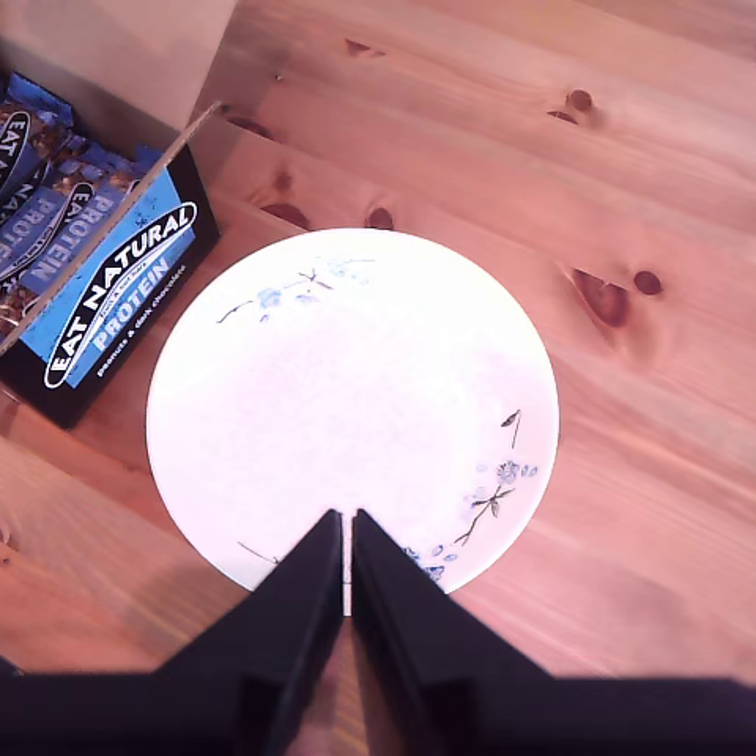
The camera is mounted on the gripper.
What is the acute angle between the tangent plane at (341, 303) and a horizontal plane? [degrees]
16°
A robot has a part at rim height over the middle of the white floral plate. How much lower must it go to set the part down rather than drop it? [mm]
29 mm
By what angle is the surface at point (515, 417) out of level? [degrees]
44°
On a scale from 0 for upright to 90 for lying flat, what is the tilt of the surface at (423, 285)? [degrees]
42°
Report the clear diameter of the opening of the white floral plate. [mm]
178 mm
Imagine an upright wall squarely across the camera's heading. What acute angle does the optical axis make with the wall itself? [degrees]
23°
